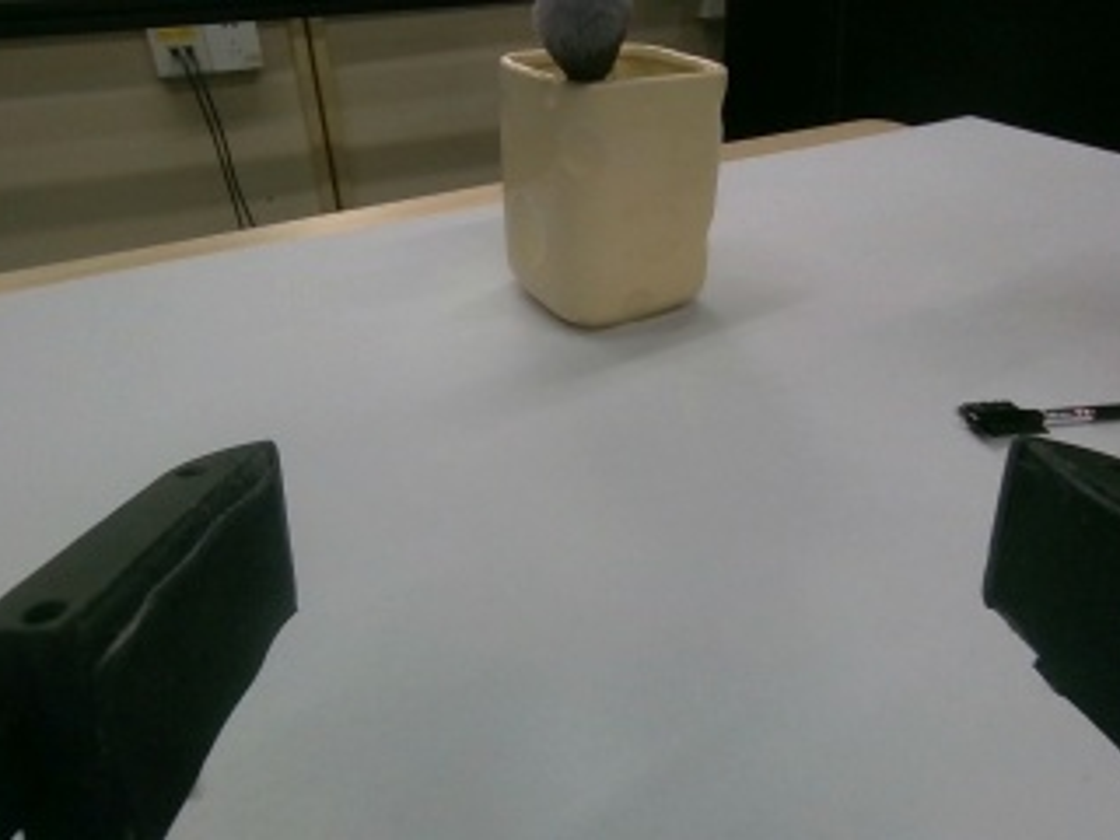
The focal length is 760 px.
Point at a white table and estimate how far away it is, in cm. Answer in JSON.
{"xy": [432, 435], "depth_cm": 28.9}
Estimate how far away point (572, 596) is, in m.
0.222
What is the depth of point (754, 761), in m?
0.180
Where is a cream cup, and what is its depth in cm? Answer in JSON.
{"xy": [614, 187], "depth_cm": 31.2}
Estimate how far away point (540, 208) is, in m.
0.331
